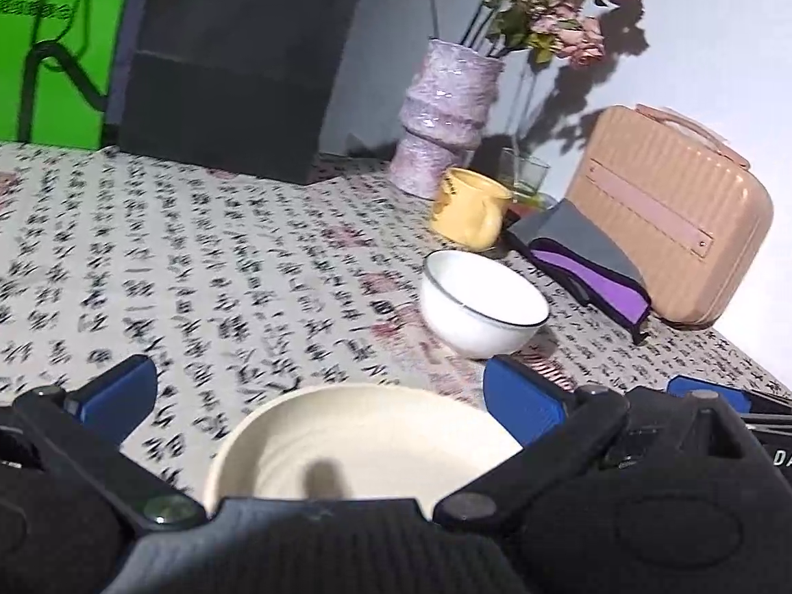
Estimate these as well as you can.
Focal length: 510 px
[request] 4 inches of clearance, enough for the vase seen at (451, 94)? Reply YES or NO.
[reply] NO.
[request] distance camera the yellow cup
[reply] Depth: 25.3 inches.
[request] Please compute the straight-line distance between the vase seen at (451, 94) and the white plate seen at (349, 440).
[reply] Around 23.2 inches.
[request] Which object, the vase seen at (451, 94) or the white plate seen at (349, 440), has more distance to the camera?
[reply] That would be the vase.
